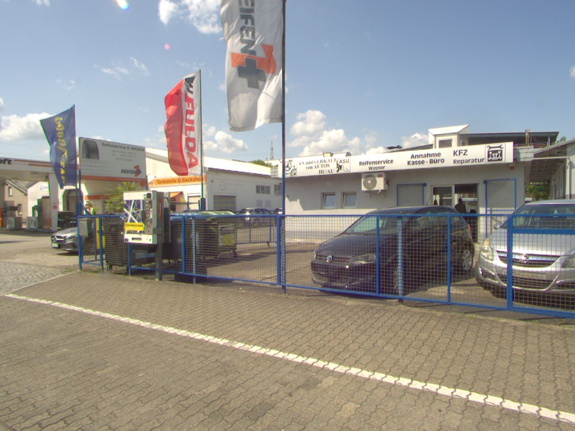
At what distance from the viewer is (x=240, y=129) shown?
669 cm

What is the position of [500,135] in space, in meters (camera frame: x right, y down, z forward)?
(38.70, -14.00, 68.26)

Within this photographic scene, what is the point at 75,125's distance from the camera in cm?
1747

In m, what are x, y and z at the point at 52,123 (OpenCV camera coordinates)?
(-10.33, -3.93, 17.07)

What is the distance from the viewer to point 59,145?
1696 cm

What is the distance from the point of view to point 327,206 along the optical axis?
16.4m

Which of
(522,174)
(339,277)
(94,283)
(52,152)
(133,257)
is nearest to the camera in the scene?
(339,277)

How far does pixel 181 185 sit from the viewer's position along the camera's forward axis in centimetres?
3188

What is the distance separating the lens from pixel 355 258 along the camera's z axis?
18.6 ft

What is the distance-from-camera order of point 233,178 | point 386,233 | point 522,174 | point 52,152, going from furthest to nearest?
1. point 233,178
2. point 52,152
3. point 522,174
4. point 386,233

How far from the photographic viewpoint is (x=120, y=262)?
8876mm

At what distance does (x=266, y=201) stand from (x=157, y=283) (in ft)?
97.2

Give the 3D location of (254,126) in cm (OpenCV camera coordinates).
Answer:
(-57, -147, 658)

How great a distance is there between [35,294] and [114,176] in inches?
164

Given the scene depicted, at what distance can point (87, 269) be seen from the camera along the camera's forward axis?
9.77 m

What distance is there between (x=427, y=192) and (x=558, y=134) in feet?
219

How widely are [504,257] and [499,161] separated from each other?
8.91 m

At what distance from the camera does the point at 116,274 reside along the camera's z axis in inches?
341

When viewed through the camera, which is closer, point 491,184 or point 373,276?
point 373,276

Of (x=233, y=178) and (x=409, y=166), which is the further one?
(x=233, y=178)

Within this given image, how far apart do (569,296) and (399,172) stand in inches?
399

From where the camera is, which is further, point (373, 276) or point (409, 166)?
point (409, 166)

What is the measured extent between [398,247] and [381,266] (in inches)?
14.7
